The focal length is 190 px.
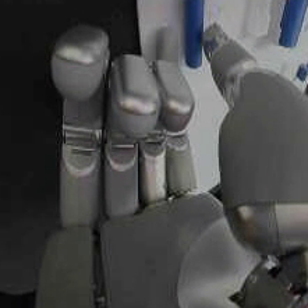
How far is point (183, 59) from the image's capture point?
148mm

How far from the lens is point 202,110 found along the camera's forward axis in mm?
192

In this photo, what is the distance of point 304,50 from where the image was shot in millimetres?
220

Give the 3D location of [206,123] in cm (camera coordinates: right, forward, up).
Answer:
(6.0, 20.7, 2.7)

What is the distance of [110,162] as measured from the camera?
9.6 cm

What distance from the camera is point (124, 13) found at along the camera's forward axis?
11.3 centimetres

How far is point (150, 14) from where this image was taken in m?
0.115

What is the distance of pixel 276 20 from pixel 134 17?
0.545 ft

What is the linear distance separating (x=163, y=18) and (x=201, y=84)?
6.9 centimetres

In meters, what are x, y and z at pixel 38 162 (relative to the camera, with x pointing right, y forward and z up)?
(-0.111, 0.169, -0.012)

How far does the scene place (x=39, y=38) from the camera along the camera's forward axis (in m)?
0.104

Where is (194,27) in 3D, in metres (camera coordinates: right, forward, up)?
(0.026, 0.111, 0.068)

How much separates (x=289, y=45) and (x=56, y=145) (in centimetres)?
25.3

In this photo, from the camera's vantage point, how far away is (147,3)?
10.8 centimetres

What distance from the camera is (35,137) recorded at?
0.496 ft
